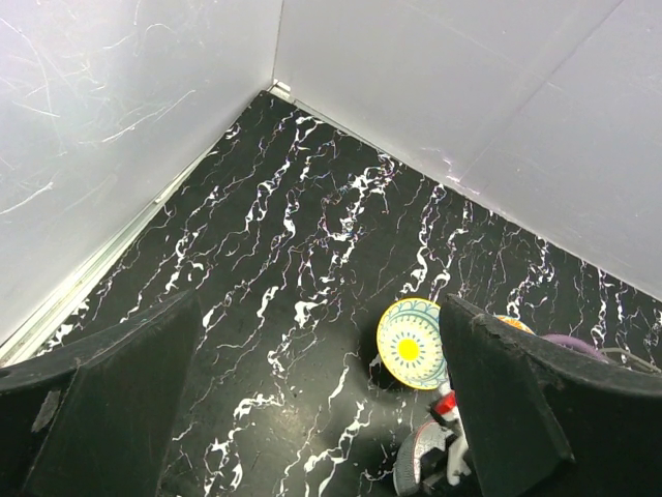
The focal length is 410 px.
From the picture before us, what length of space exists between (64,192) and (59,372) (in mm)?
454

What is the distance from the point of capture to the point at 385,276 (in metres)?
0.634

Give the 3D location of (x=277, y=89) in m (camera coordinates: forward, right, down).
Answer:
(0.766, -0.087, -0.306)

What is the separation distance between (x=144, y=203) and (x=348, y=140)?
1.207 feet

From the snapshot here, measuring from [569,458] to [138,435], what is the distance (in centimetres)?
9.5

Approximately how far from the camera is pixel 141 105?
48.3 centimetres

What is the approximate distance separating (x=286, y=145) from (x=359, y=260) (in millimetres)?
242

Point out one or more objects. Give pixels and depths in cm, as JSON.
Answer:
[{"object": "yellow bowl", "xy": [411, 343], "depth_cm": 58.0}]

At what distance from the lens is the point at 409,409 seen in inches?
21.65

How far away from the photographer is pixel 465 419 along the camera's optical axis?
0.394ft

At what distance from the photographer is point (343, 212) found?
0.669 m

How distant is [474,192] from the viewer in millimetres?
747

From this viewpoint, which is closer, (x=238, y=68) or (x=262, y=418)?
(x=262, y=418)

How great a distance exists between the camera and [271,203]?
646mm

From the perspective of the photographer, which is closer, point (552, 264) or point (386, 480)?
point (386, 480)

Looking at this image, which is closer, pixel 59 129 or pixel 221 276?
pixel 59 129

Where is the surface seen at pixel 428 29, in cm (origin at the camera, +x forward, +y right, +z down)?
(57.8, 15.1, -31.9)

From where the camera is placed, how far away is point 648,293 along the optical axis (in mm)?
742
